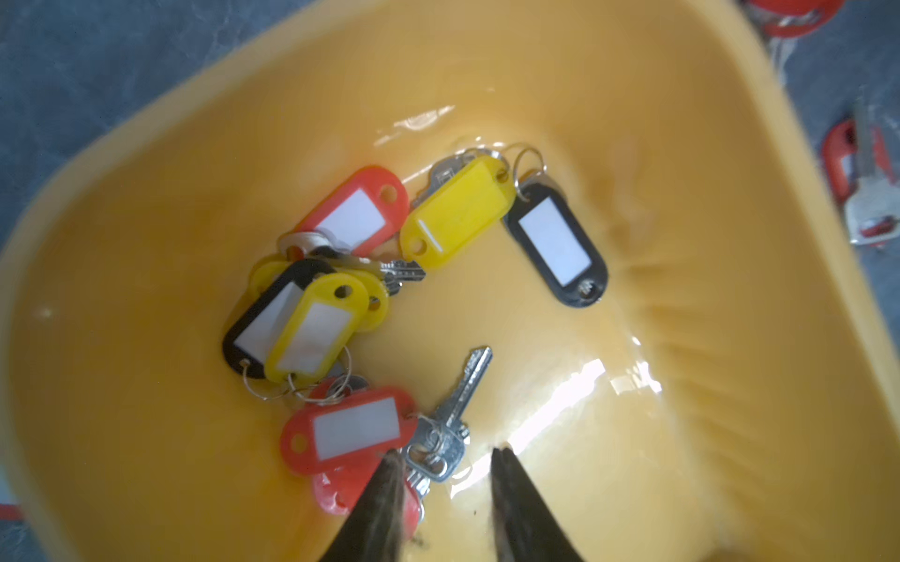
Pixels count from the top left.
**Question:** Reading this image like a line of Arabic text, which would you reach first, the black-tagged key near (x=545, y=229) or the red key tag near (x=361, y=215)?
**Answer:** the black-tagged key

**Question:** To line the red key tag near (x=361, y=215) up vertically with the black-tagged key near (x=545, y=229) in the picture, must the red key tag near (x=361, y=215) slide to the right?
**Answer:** yes

